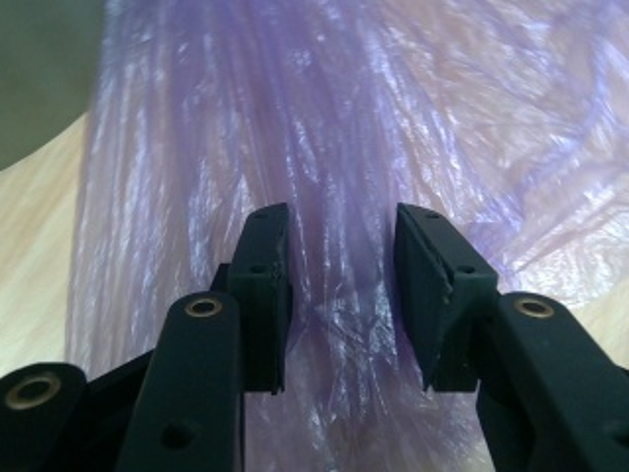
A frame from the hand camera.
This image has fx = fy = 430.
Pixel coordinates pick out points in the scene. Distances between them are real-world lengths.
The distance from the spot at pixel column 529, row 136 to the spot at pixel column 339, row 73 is 2in.
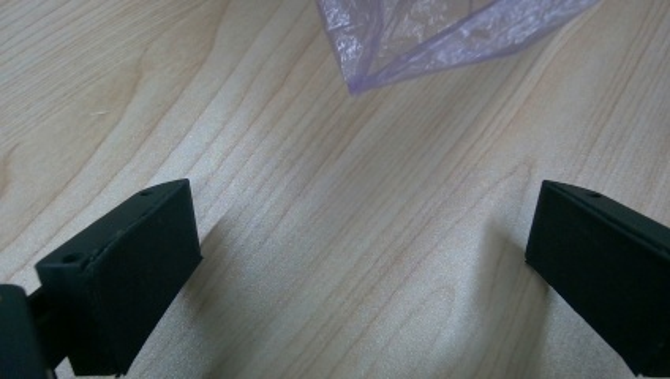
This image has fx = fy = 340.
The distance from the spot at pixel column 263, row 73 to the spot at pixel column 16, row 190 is 3in.
